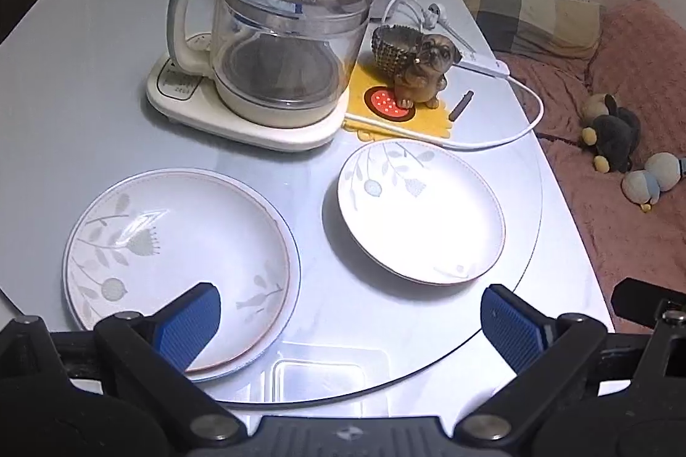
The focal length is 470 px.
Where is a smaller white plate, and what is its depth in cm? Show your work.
Pixel: (419, 208)
Opposite edges: (351, 156), (490, 267)
Apparent span = √((490 − 351)² + (267 − 156)²) = 178 px
Physical span ≈ 18.7 cm
Distance from the camera = focal length × physical span / apparent span = 470 × 18.7 / 178 = 49.4 cm
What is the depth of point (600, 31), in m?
1.732
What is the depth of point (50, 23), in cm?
58.1
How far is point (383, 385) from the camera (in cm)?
38.1
